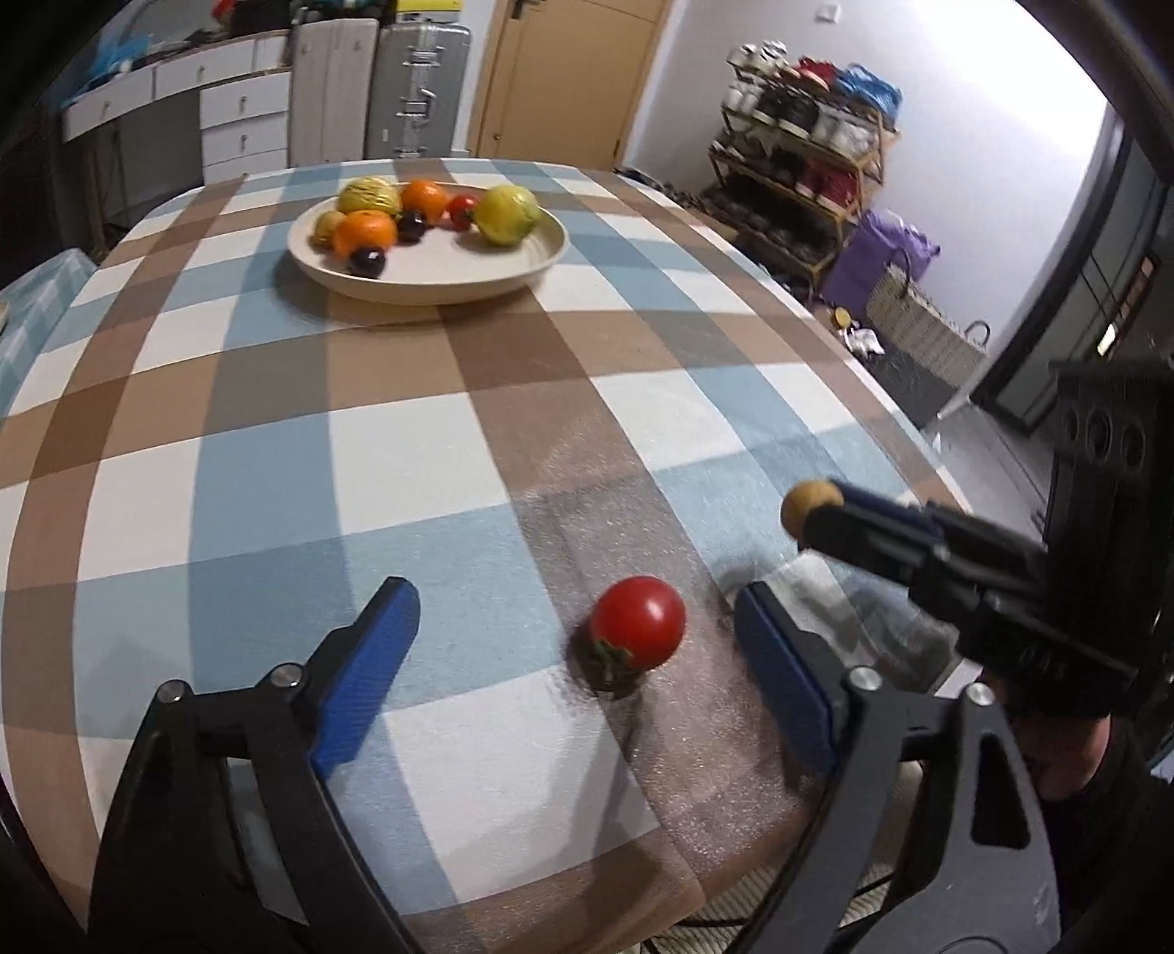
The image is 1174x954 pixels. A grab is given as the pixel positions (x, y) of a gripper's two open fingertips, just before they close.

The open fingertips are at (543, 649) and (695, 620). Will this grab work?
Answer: Yes

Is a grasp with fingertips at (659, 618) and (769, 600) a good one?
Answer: No

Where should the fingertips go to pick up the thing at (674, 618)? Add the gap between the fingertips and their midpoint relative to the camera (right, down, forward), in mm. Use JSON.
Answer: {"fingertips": [[574, 583], [678, 690]], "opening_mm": 51, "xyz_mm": [17, 59, 142]}

